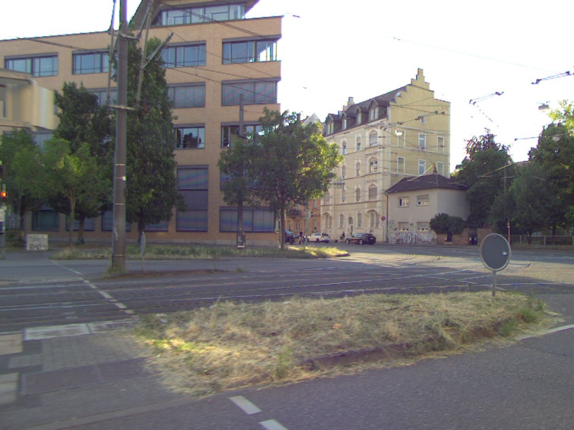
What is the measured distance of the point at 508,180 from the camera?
49.3 metres

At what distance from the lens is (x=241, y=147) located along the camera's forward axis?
97.8ft

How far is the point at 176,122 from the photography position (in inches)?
1662

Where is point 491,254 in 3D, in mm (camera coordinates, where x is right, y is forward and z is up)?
(3884, 8536, -721)

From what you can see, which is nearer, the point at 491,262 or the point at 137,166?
the point at 491,262

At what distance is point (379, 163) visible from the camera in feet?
201

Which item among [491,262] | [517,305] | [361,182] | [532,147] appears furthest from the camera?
[361,182]

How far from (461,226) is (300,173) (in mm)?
27050

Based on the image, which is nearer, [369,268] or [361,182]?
[369,268]

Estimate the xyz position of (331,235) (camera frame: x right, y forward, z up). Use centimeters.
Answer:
(686, 7091, -299)

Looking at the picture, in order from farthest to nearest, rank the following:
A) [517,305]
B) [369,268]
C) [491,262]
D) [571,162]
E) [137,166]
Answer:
[571,162] > [137,166] > [369,268] > [491,262] > [517,305]

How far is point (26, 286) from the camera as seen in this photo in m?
11.3

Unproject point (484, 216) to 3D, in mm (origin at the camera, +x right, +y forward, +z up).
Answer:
(21417, 48813, -163)

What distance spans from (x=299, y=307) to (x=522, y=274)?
9.61 meters

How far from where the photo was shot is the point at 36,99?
183 inches

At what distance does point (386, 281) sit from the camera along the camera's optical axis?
1185 cm

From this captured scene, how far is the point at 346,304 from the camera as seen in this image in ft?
22.8

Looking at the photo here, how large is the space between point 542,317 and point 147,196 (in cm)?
2927

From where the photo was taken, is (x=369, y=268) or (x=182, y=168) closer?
(x=369, y=268)

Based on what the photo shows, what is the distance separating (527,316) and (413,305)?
2.09 meters

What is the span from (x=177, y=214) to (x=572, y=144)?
36.4 metres

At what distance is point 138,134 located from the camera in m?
34.1

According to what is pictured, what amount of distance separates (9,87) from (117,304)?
189 inches
